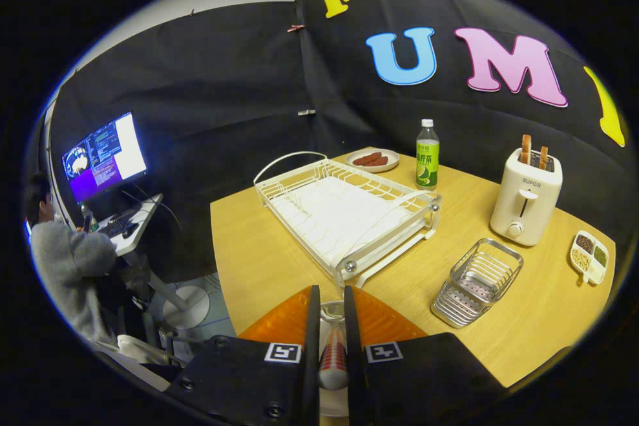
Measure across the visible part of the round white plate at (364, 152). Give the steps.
Actual size ≈ 19.7 cm
Opposite edges: (345, 160), (398, 160)
Size in the image = 398 − 345 = 53 px
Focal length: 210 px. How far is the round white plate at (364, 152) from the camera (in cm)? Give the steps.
Depth = focal length × actual size / size in the image = 210 × 19.7 / 53 = 78.1 cm
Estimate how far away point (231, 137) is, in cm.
95.2
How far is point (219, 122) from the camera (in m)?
0.88
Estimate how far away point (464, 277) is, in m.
0.26
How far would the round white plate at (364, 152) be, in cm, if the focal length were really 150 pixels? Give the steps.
Depth = focal length × actual size / size in the image = 150 × 19.7 / 53 = 55.8 cm
